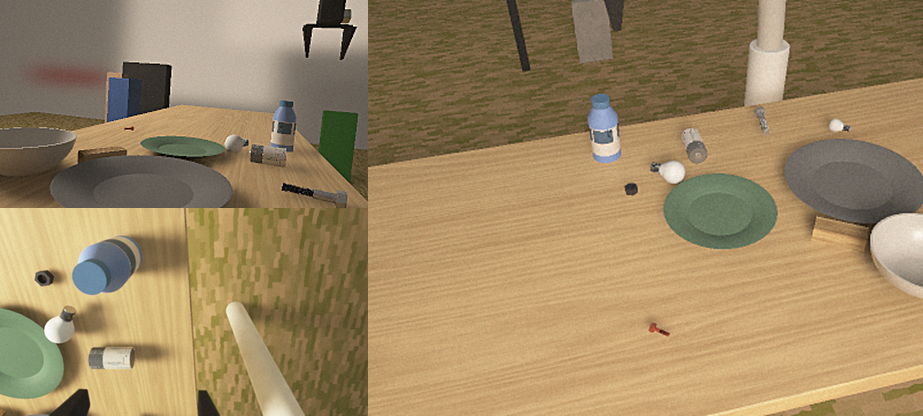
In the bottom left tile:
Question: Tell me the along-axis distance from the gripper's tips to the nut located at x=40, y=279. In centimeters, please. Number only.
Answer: 20.7

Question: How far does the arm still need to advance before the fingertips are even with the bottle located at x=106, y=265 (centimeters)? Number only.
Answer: 11.1

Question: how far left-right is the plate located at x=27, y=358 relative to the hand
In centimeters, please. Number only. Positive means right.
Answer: -22.8

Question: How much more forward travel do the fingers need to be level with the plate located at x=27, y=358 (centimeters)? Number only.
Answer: 21.3

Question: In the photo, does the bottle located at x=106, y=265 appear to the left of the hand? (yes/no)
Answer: yes

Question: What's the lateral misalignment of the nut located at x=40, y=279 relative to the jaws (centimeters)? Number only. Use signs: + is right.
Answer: -17.2

